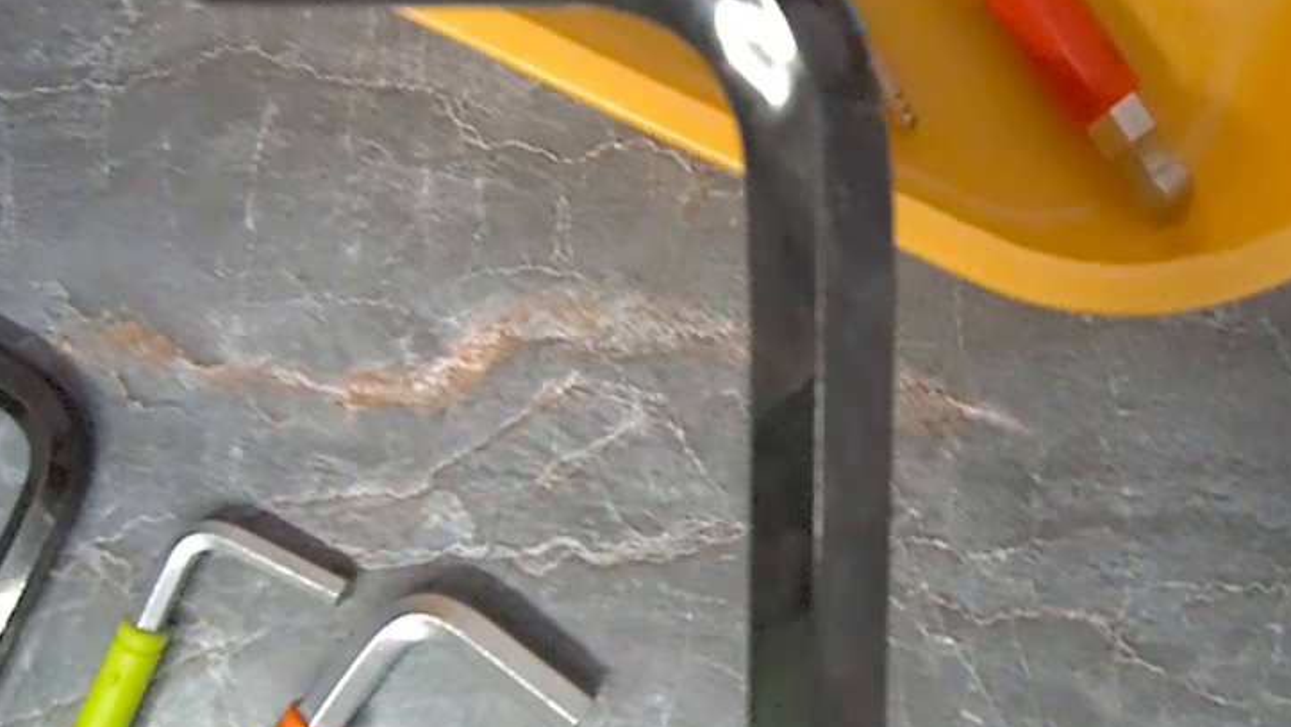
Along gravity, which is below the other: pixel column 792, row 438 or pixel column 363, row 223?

pixel column 363, row 223

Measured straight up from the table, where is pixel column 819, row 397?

0.131 m

